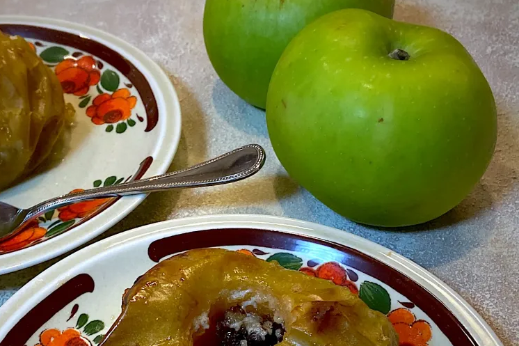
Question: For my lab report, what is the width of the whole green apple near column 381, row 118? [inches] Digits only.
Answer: 3.2

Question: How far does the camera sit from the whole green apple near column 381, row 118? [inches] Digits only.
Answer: 13.4

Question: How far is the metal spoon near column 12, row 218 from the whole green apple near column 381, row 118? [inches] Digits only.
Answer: 5.9

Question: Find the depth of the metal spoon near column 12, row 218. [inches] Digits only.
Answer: 15.5

